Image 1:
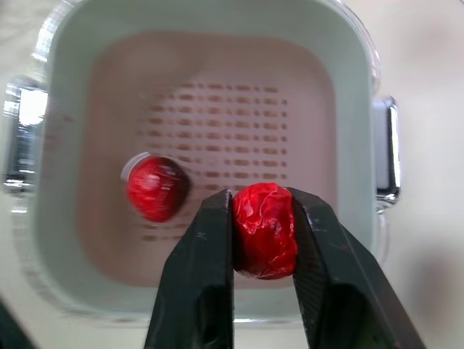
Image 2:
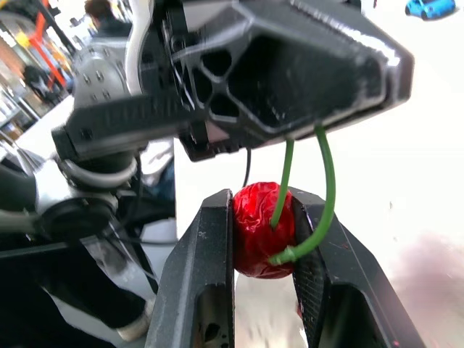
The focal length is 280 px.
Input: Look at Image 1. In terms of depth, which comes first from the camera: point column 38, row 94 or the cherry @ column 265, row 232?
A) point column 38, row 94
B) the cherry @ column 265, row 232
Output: B)
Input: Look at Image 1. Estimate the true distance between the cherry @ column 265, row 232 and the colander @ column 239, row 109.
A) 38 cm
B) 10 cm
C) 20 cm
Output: B)
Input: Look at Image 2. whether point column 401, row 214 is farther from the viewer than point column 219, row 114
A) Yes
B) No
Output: A)
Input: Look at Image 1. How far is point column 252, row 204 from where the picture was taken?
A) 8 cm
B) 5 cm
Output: A)
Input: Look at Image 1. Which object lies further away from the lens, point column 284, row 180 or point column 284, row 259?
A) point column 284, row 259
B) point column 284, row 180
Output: B)
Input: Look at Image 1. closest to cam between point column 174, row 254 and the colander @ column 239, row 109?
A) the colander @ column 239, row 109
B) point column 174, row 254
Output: B)
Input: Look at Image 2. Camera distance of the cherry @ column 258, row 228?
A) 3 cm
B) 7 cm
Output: B)
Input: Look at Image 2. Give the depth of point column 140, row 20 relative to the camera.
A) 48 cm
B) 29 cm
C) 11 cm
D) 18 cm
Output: C)
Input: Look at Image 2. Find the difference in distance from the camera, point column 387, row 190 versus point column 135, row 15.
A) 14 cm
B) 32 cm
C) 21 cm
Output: A)
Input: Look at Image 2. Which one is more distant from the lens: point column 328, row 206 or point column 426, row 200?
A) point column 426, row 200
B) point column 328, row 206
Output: A)
